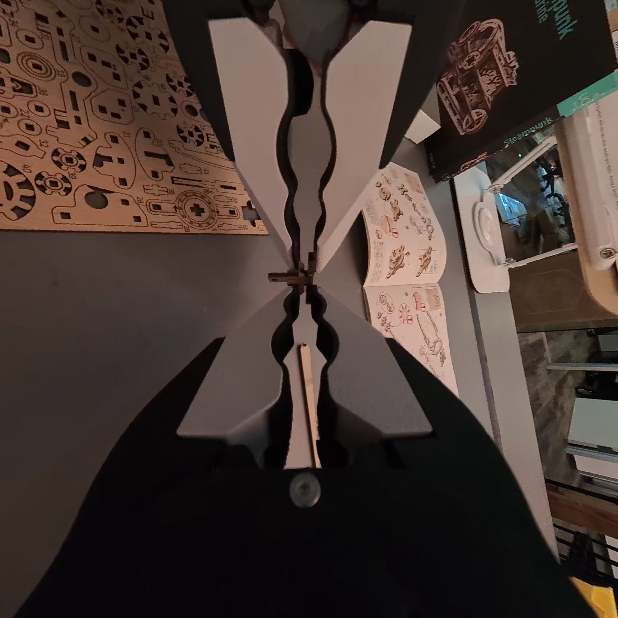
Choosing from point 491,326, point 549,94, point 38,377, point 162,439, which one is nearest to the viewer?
point 162,439

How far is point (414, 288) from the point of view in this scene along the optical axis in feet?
0.975

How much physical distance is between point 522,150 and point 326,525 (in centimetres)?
432.4

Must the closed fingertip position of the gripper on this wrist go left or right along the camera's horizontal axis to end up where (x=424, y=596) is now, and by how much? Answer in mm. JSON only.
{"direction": "right", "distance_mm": 19}

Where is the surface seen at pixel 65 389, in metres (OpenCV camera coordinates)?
(-0.112, 0.037, 0.119)

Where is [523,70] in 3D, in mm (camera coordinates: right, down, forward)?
(225, -249, 271)

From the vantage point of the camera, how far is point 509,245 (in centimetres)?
241.3

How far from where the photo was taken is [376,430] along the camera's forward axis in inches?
2.54

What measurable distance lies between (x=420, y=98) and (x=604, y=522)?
317.4 centimetres

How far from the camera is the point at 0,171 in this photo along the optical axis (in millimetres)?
115

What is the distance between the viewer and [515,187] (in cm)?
303.3

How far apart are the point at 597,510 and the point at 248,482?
10.350 feet

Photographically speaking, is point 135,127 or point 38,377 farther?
point 135,127

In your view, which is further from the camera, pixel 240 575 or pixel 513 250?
pixel 513 250

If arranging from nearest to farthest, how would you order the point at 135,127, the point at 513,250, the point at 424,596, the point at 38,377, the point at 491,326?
the point at 424,596 → the point at 38,377 → the point at 135,127 → the point at 491,326 → the point at 513,250

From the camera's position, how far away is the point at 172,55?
167 mm

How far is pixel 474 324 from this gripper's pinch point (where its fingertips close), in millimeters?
340

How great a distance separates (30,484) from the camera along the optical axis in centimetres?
10.9

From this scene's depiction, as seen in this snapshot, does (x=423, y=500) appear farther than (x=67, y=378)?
No

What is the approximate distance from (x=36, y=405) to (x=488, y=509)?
16.6 cm

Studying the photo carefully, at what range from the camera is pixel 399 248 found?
26.4 centimetres

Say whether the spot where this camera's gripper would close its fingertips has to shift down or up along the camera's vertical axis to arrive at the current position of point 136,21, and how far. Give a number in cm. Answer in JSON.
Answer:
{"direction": "up", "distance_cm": 16.1}

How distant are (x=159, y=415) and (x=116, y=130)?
16.2 centimetres

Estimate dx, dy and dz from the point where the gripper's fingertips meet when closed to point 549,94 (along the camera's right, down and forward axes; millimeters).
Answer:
(240, -200, 104)

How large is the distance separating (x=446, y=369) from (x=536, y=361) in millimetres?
3455

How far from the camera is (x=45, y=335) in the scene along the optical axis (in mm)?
118

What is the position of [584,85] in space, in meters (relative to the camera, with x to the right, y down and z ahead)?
(0.254, -0.206, 0.239)
